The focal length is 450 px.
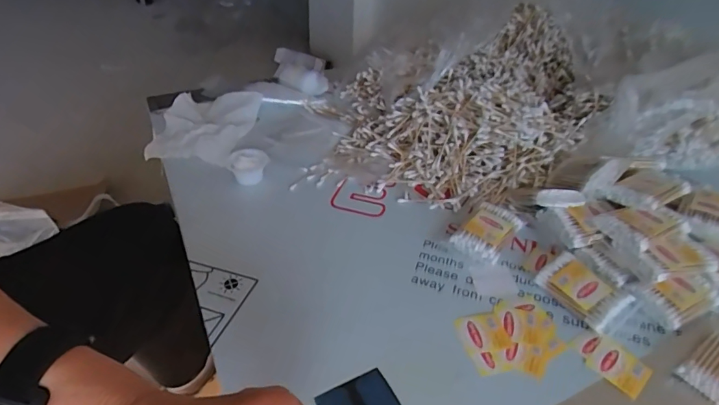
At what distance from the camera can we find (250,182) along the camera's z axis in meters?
0.573

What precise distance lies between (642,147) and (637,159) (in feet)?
0.261

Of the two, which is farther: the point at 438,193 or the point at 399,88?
the point at 399,88

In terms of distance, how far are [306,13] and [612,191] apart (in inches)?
73.24

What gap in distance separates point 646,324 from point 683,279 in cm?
6.4

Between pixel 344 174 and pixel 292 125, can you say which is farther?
pixel 292 125

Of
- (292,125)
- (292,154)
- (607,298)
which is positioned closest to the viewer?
(607,298)

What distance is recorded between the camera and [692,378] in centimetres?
37.0

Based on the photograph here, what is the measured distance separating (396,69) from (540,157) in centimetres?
28.4

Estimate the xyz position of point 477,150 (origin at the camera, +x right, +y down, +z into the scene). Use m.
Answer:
(0.151, -0.067, 0.574)

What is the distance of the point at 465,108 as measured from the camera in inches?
23.22

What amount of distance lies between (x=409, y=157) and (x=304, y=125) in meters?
0.191

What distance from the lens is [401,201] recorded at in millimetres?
561

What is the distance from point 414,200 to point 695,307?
30.1 centimetres

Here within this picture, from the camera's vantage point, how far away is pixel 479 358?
1.289 feet

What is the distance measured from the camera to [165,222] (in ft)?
1.698

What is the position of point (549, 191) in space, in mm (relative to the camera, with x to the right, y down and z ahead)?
(208, -12, 490)

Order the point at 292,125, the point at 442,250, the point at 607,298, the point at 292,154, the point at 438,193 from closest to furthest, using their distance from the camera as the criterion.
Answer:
the point at 607,298 → the point at 442,250 → the point at 438,193 → the point at 292,154 → the point at 292,125

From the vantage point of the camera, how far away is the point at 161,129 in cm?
70.7

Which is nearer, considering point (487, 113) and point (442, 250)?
point (442, 250)

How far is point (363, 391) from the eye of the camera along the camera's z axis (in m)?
0.368

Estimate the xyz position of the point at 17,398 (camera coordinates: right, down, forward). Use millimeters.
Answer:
(-164, 94, 216)

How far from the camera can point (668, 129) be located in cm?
57.6
